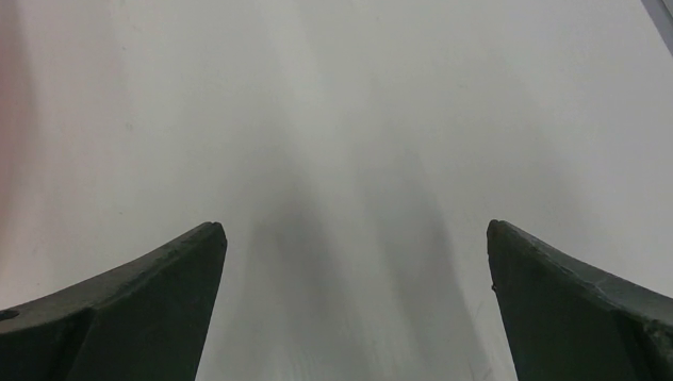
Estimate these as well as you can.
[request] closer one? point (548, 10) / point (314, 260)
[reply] That's point (314, 260).
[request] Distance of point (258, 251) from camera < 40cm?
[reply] yes
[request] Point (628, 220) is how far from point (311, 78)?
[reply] They're about 15.5cm apart.
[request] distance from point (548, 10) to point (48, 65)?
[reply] It comes to 23.9cm.
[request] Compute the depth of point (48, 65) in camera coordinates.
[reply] 20.0cm, roughly.
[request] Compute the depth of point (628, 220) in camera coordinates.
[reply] 19.7cm.
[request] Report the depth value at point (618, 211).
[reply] Close to 19.8cm.
